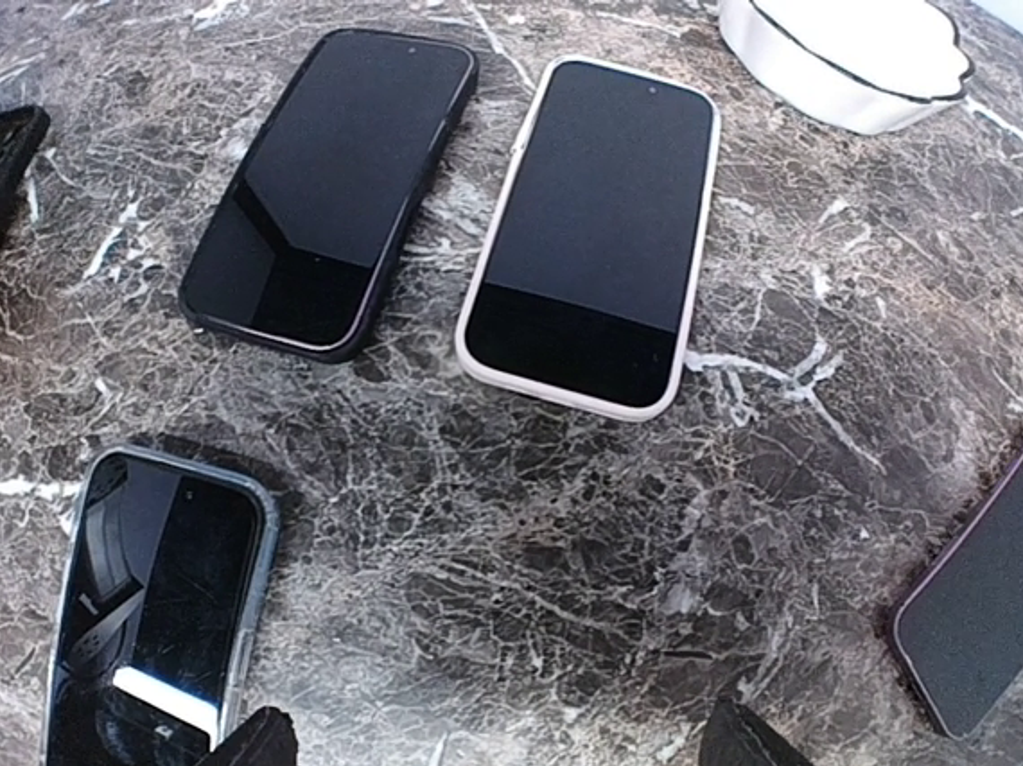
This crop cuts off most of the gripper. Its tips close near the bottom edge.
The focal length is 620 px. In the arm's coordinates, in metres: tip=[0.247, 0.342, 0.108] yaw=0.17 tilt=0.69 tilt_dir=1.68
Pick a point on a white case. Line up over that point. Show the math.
White case: pixel (630, 413)
Spot straight below the gripper: (487, 666)
Offset right in the picture: about 0.045 m
Offset up in the picture: about 0.081 m
Picture right, in the arm's axes = (cos(yaw), sin(yaw)) = (cos(0.17), sin(0.17)) = (0.986, 0.169)
Picture up, in the arm's axes = (-sin(yaw), cos(yaw)) = (-0.169, 0.986)
Move = offset right * picture right + offset up * picture up = 0.045 * (0.986, 0.169) + 0.081 * (-0.169, 0.986) = (0.031, 0.087) m
Target = tip + move = (0.247, 0.342) + (0.031, 0.087) = (0.278, 0.429) m
Distance to move = sqrt(0.031^2 + 0.087^2) = 0.092 m
Lined up before moving (within 0.02 m)? 0.092 >= 0.02, so no
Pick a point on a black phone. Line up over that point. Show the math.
Black phone: pixel (176, 537)
Spot straight below the gripper: (487, 666)
Offset right in the picture: about -0.102 m
Offset up in the picture: about 0.038 m
Picture right, in the arm's axes = (cos(yaw), sin(yaw)) = (cos(0.17), sin(0.17)) = (0.986, 0.169)
Picture up, in the arm's axes = (-sin(yaw), cos(yaw)) = (-0.169, 0.986)
Move = offset right * picture right + offset up * picture up = -0.102 * (0.986, 0.169) + 0.038 * (-0.169, 0.986) = (-0.107, 0.020) m
Target = tip + move = (0.247, 0.342) + (-0.107, 0.020) = (0.140, 0.362) m
Distance to move = sqrt((-0.107)^2 + 0.020^2) = 0.109 m
Lined up before moving (within 0.02 m)? 0.109 >= 0.02, so no
